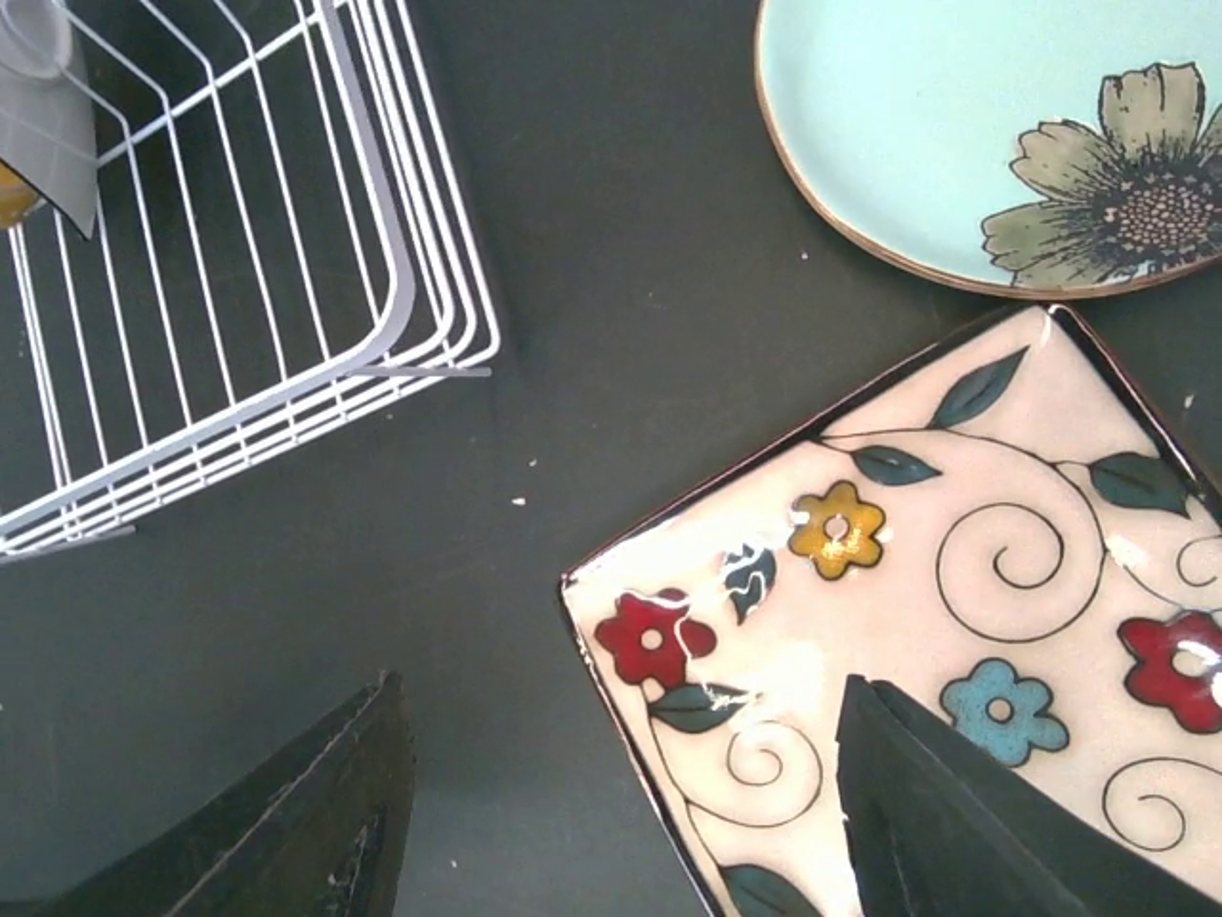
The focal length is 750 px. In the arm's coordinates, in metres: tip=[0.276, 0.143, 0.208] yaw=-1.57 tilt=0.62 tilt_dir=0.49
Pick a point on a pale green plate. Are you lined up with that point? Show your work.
Pale green plate: at (955, 134)
Where the gripper would land, going straight down: (789, 593)
Gap right in the picture ≈ 0.063 m
Gap up in the picture ≈ 0.162 m
Picture right, in the arm's axes = (cos(yaw), sin(yaw)) = (cos(-1.57), sin(-1.57)) = (0.001, -1.000)
Picture up, in the arm's axes = (-sin(yaw), cos(yaw)) = (1.000, 0.001)
Move = gap right × picture right + gap up × picture up = 0.063 × (0.001, -1.000) + 0.162 × (1.000, 0.001) = (0.162, -0.063) m
Target = tip + move = (0.276, 0.143) + (0.162, -0.063) = (0.438, 0.080) m
Length of the move = √(0.162² + (-0.063)²) = 0.174 m
Lined up (within 0.02 m)? 0.174 ≥ 0.02, so no
